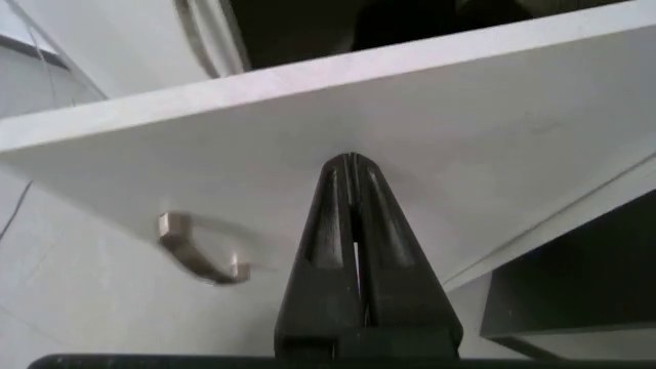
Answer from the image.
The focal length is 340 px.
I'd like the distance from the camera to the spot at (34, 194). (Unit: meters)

1.057

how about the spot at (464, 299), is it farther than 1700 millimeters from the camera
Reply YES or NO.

NO

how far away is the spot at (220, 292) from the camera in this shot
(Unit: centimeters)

86.4

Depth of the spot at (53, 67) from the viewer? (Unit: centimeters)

95.1

